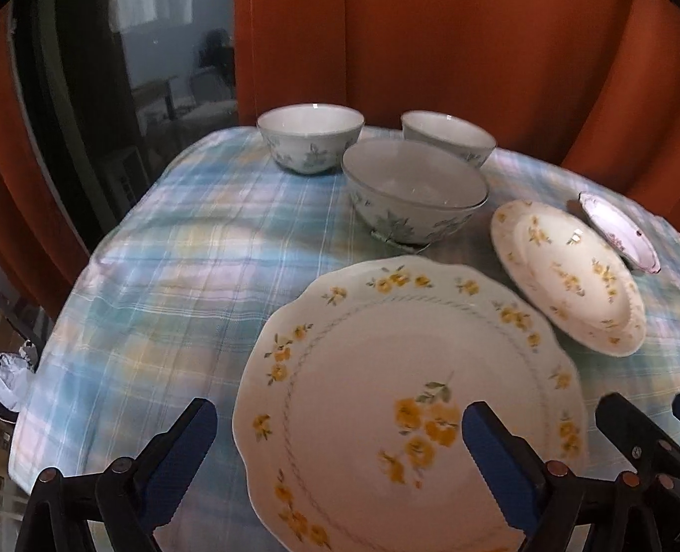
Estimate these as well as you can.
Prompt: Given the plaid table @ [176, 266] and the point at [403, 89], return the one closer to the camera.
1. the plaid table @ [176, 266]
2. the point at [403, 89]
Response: 1

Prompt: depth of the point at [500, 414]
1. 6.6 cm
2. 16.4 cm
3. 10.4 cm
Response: 2

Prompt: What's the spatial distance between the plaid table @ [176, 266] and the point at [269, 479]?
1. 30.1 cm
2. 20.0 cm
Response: 2

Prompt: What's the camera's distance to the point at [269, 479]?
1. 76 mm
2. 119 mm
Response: 2

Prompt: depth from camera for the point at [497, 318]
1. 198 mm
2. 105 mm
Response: 1

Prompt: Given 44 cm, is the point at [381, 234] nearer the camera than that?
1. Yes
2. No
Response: 1

